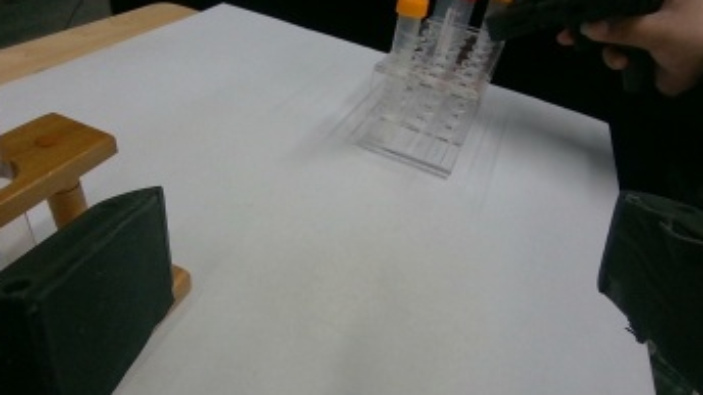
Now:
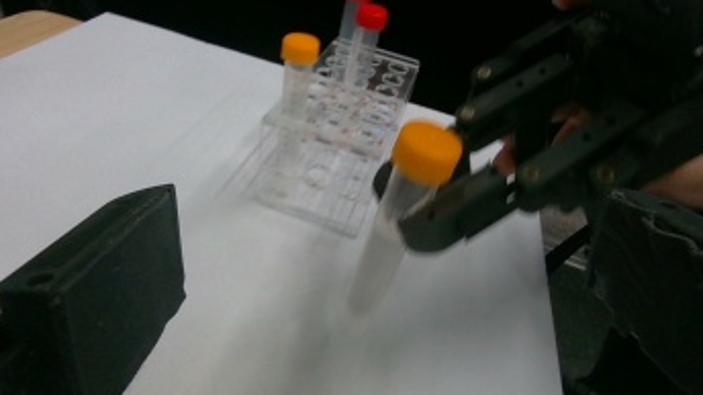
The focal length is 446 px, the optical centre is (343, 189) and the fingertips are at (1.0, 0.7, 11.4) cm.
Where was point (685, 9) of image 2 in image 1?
out of view
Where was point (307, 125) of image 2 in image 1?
[412, 72]
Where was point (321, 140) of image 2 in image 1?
[424, 85]
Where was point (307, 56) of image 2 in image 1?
[418, 10]
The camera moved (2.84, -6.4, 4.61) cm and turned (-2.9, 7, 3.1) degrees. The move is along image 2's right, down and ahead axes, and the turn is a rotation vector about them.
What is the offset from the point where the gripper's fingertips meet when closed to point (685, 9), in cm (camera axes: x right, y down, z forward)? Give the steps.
Match in image 1: out of view, so can't triangulate
Depth by eye ≈ 13.7 cm
Right of the camera ≈ 10.7 cm
Down from the camera ≈ -5.6 cm
Offset = (right, down, depth) - fingertips = (10.7, -5.6, 13.7) - (1.0, 0.7, 11.4) = (9.7, -6.3, 2.3) cm
Between the fingers? no
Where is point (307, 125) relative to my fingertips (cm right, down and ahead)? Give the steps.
Match in image 1: (412, 72)
Lens distortion: small
Corrected for the turn = (412, 72) rotated by (2.9, -7, -3.1) degrees = (351, 47)
Parallax in y = 47 - 125 = -78 px
Pixels from centre = 47 - 189 = -142 px
Depth = (focal length × move down - pixels from centre × move ahead) / parallax = (446 × (-6.4) - (-142) × 4.61) / (-78) = (-2854.4 - (-654.62)) / (-78) = -2199.78 / (-78) = 28.2 cm
Right of the camera = (x - centre x) × depth / focal length = (307 - 343) × 28.2 / 446 = -2.3 cm
Down from the camera = (y - centre y) × depth / focal length = (125 - 189) × 28.2 / 446 = -4.0 cm
Offset = (right, down, depth) - fingertips = (-2.3, -4.0, 28.2) - (1.0, 0.7, 11.4) = (-3.3, -4.7, 16.8) cm
Between the fingers? no
